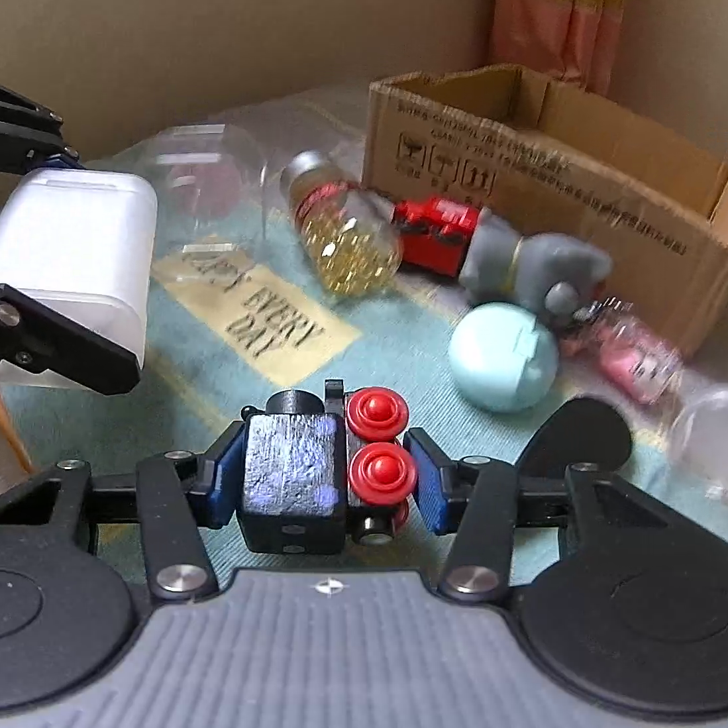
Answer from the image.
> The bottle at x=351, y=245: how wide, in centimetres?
4.1 centimetres.
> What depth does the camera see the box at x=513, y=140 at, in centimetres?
24.8 centimetres.
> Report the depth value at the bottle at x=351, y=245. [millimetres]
242 millimetres.
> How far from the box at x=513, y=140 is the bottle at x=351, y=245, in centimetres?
11.1 centimetres.
